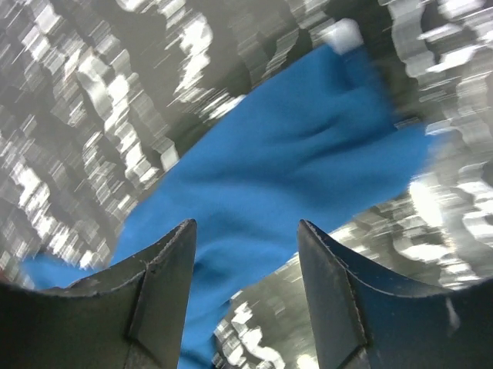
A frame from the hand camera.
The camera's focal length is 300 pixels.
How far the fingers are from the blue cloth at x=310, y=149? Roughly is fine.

Estimated at 0.13 meters.

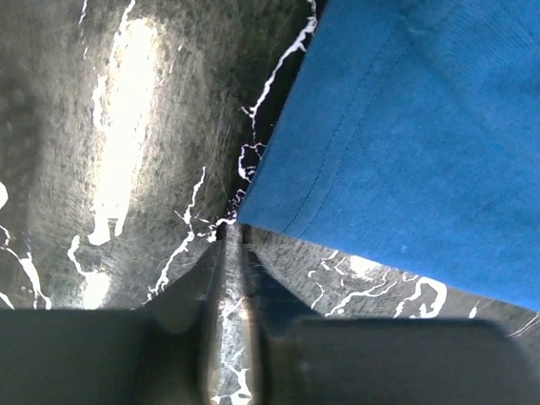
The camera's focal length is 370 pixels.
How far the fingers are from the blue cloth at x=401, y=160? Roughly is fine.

Estimated at 0.07 meters.

